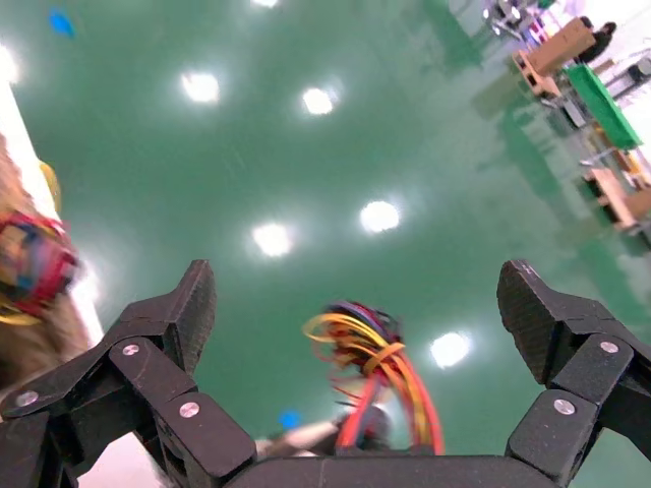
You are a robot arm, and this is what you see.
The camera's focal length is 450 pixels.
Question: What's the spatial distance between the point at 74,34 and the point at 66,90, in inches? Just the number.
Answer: 9.4

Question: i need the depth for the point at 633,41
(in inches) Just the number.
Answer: 139.7

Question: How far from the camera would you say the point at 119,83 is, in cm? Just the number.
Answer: 137.3

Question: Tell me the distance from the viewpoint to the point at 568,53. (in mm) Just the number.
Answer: 3181

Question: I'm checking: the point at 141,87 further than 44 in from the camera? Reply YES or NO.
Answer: YES

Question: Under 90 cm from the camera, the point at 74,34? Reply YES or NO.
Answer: NO

